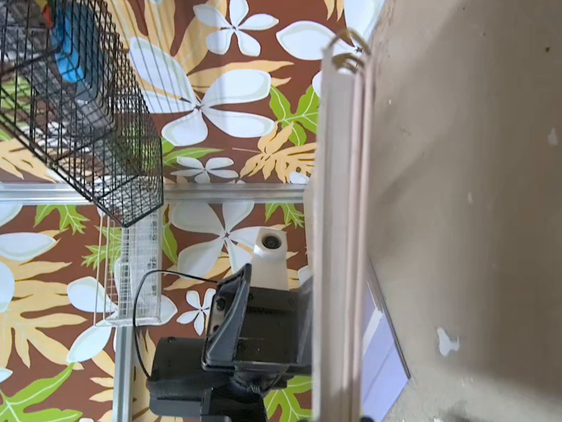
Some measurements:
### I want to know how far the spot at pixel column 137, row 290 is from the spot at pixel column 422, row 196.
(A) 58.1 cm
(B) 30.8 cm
(A)

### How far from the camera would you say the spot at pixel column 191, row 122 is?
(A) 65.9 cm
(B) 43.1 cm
(A)

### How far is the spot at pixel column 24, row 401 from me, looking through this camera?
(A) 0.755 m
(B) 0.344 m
(A)

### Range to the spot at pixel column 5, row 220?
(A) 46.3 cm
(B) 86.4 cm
(B)

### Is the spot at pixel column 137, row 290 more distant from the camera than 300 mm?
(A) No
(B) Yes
(B)

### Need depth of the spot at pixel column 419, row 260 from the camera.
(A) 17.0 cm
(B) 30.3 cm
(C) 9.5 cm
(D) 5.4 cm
(B)

